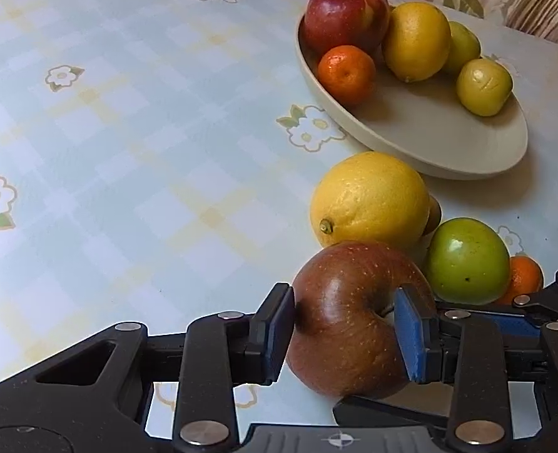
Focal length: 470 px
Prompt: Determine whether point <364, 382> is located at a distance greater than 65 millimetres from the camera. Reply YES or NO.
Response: YES

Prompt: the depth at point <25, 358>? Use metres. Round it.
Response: 0.17 metres, roughly.

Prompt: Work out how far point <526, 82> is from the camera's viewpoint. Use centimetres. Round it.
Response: It's roughly 44 centimetres from the lens.

